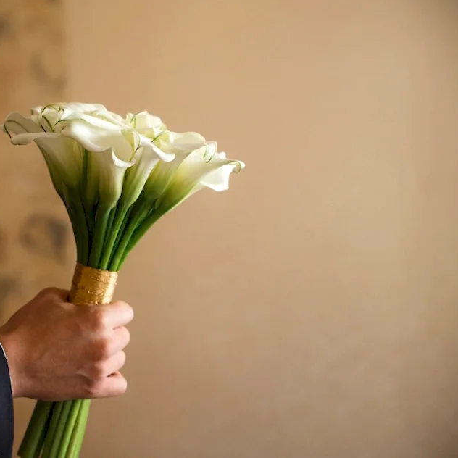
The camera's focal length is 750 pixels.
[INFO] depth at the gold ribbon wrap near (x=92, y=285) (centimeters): 74.2
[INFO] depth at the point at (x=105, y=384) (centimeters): 73.3
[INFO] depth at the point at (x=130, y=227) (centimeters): 74.1
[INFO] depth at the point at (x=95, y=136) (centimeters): 65.9
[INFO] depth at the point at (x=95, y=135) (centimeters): 66.0
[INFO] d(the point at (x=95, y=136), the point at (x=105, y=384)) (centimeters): 24.5
